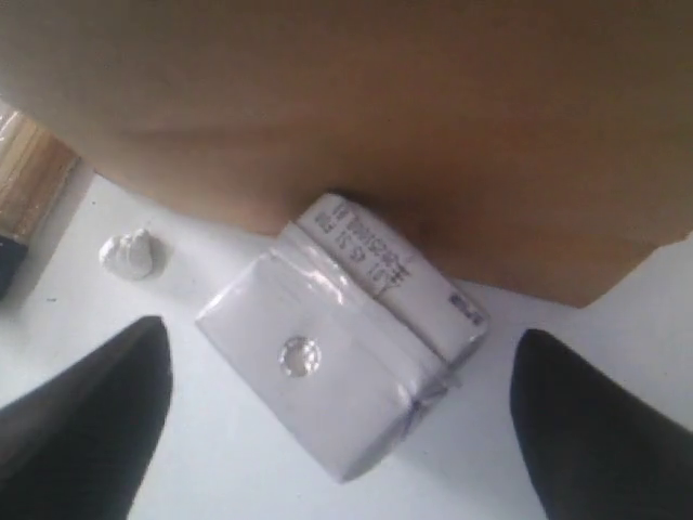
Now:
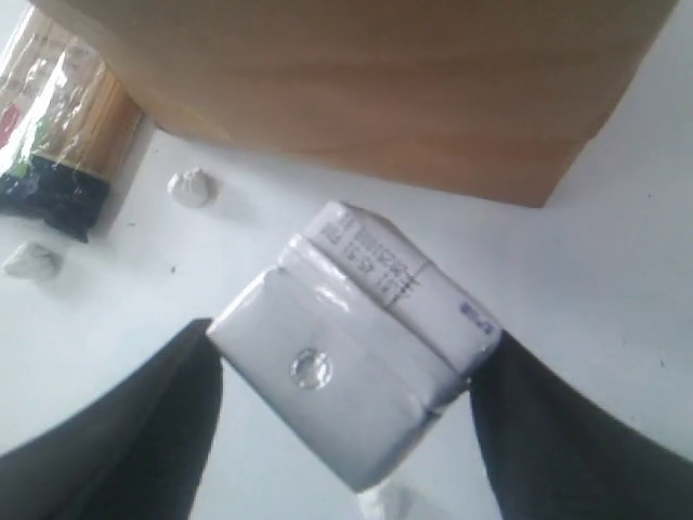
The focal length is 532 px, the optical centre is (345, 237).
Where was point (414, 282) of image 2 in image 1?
moved
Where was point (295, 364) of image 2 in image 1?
moved
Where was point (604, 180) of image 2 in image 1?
[663, 272]
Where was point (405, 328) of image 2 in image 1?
moved
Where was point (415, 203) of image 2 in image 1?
hidden
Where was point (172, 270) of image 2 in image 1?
hidden
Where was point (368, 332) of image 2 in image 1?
moved
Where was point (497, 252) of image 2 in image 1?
hidden
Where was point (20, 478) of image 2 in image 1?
on the gripper
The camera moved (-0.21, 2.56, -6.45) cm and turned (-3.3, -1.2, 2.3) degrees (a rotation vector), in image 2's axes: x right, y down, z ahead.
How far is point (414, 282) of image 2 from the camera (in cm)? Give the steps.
Match in image 1: it moved, so can't triangulate
Depth by eye ≈ 10.1 cm
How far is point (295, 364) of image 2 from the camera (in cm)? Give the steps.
Match in image 1: it moved, so can't triangulate
Depth by eye ≈ 9.9 cm
